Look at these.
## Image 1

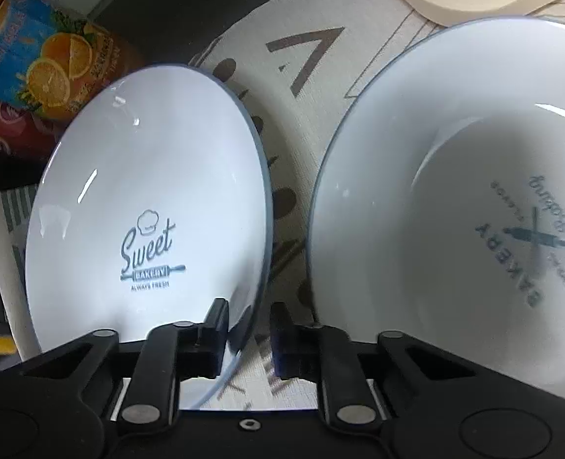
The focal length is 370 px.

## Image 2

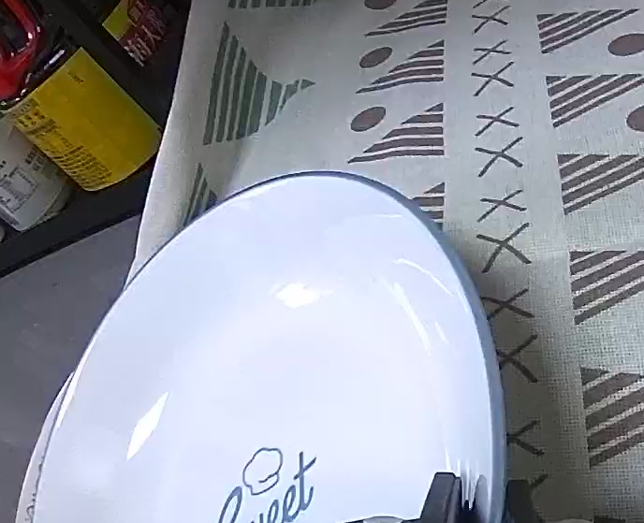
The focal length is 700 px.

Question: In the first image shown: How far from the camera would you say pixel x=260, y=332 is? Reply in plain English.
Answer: The camera's distance to pixel x=260, y=332 comes out to 166 mm.

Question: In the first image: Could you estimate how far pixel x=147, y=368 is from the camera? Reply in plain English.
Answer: Pixel x=147, y=368 is at a depth of 70 mm.

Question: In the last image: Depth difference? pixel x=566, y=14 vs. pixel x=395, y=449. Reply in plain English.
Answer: The extra depth of pixel x=566, y=14 over pixel x=395, y=449 is 113 mm.

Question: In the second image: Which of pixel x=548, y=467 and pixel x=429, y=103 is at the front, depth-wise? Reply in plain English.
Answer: From the camera's viewpoint, the closer of pixel x=548, y=467 and pixel x=429, y=103 is pixel x=548, y=467.

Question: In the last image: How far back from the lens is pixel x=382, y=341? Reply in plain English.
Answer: The camera's distance to pixel x=382, y=341 comes out to 188 mm.

